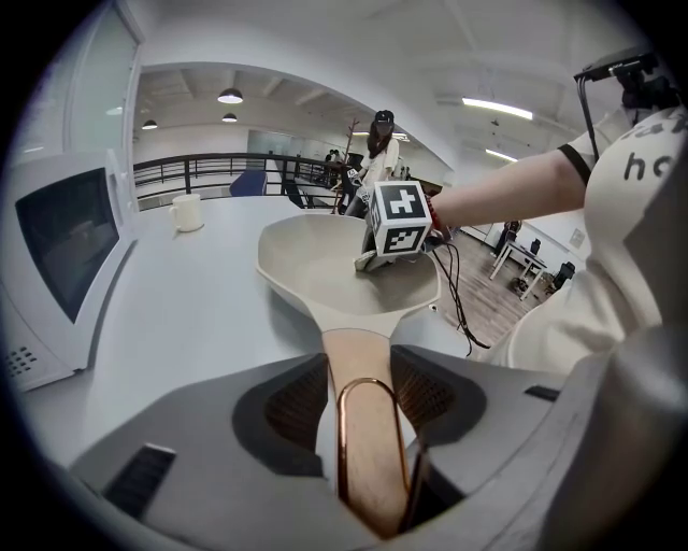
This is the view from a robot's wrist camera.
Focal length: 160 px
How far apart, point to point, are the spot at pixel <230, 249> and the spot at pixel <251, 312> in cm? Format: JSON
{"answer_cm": 21}
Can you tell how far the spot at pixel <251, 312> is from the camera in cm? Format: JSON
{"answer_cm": 22}
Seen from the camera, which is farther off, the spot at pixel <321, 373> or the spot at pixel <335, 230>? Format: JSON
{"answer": "spot at pixel <335, 230>"}
